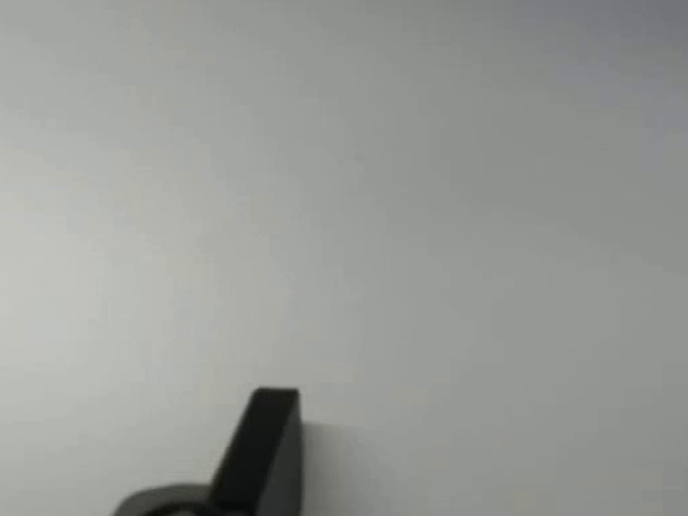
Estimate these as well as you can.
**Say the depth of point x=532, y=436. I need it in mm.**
162 mm

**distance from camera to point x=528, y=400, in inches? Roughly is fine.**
6 in

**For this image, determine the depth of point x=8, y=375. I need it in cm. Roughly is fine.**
16 cm

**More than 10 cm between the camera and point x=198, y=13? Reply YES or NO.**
YES

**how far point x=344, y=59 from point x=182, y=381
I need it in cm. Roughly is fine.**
7 cm

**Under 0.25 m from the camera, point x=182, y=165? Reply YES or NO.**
YES

